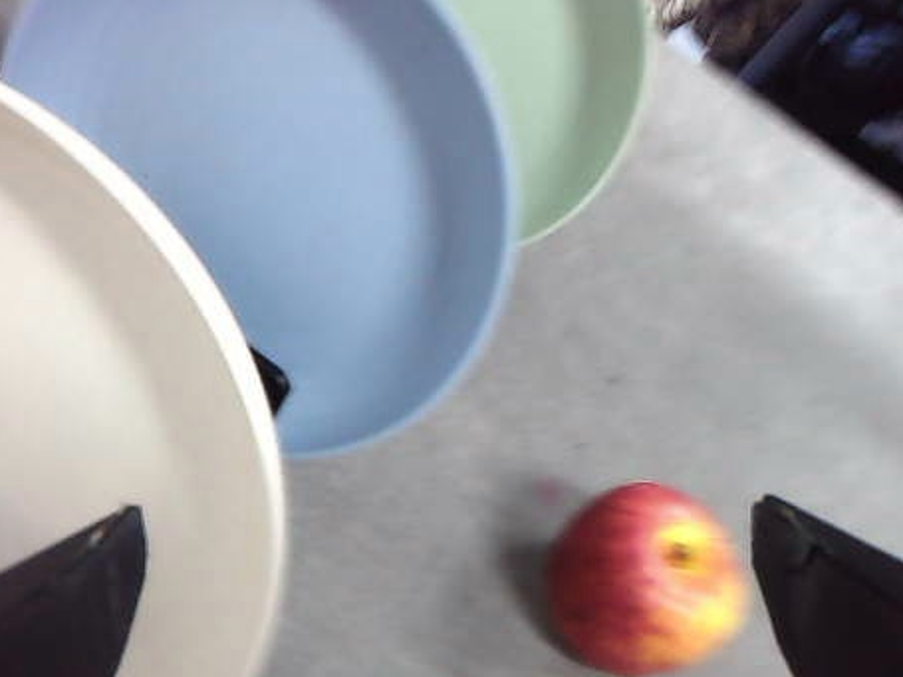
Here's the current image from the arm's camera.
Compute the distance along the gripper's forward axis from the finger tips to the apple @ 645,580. 17.7 centimeters.
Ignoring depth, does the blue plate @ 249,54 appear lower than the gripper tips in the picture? No.
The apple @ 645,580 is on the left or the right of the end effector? Right.
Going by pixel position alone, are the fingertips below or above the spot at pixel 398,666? Above.
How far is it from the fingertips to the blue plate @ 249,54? 24.3 centimeters.
